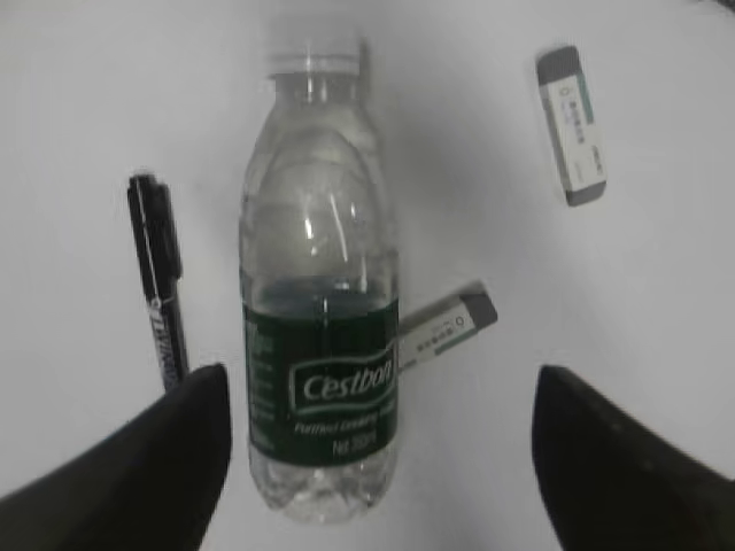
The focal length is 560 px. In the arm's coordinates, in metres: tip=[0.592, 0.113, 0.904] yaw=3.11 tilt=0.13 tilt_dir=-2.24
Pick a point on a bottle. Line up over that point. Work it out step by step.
Bottle: pixel (317, 235)
Where the gripper would land: (359, 292)
Error right in the picture ~ -0.015 m
Error up in the picture ~ 0.020 m
Picture right, in the arm's axes = (cos(yaw), sin(yaw)) = (cos(3.11), sin(3.11)) = (-1.000, 0.032)
Picture up, in the arm's axes = (-sin(yaw), cos(yaw)) = (-0.032, -1.000)
Move = error right * picture right + error up * picture up = -0.015 * (-1.000, 0.032) + 0.020 * (-0.032, -1.000) = (0.014, -0.020) m
Target = tip + move = (0.592, 0.113) + (0.014, -0.020) = (0.606, 0.093) m
Length of the move = sqrt(0.014**2 + (-0.020)**2) = 0.024 m
Lined up to begin with (within 0.02 m)? 0.024 >= 0.02, so no
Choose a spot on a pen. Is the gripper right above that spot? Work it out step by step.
Pen: pixel (149, 198)
Where the gripper would land: (359, 292)
Error right in the picture ~ -0.080 m
Error up in the picture ~ 0.025 m
Picture right, in the arm's axes = (cos(yaw), sin(yaw)) = (cos(3.11), sin(3.11)) = (-1.000, 0.032)
Picture up, in the arm's axes = (-sin(yaw), cos(yaw)) = (-0.032, -1.000)
Move = error right * picture right + error up * picture up = -0.080 * (-1.000, 0.032) + 0.025 * (-0.032, -1.000) = (0.079, -0.028) m
Target = tip + move = (0.592, 0.113) + (0.079, -0.028) = (0.671, 0.085) m
Length of the move = sqrt(0.079**2 + (-0.028)**2) = 0.084 m
Lined up (within 0.02 m)? 0.084 >= 0.02, so no
